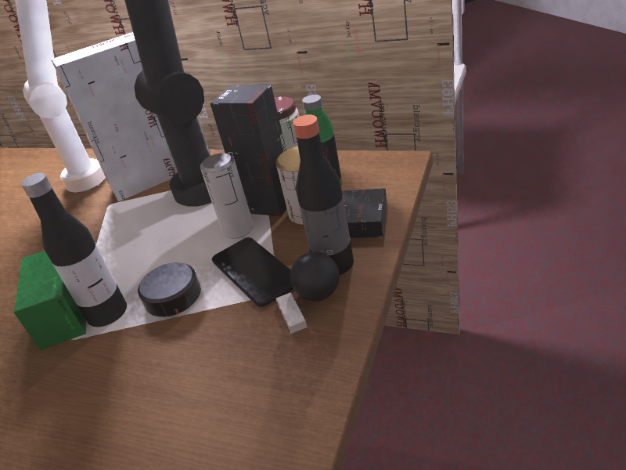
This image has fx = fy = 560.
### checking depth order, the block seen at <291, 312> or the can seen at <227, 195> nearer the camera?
the block

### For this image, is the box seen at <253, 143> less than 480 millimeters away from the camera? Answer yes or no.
no

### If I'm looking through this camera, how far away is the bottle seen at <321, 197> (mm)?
about 720 millimeters

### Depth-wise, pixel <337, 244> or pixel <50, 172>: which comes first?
pixel <337, 244>

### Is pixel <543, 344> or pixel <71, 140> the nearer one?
pixel <71, 140>

